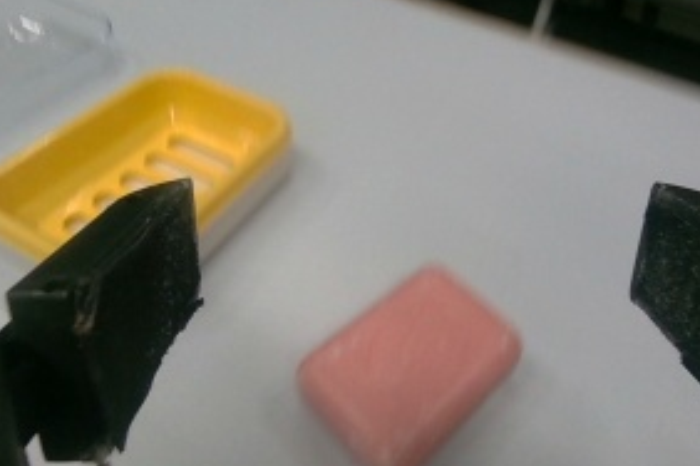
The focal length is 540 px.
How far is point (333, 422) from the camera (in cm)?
18.1
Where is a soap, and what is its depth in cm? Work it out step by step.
Position in the image: (408, 368)
Edges: (339, 437), (478, 299)
Apparent size = √((478 - 339)² + (437 - 299)²) = 196 px
Real size ≈ 7.5 cm
Distance = focal length × real size / apparent size = 540 × 7.5 / 196 = 20.7 cm
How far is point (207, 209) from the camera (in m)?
0.228
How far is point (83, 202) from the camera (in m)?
0.252
